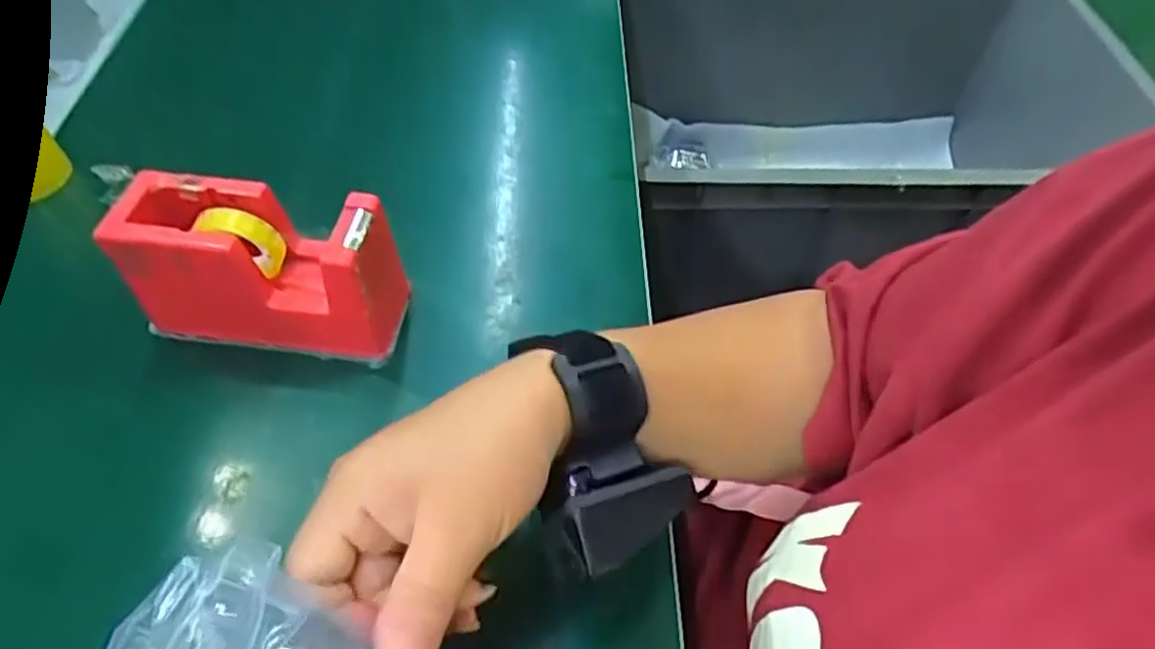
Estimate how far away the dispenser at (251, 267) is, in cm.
37.2
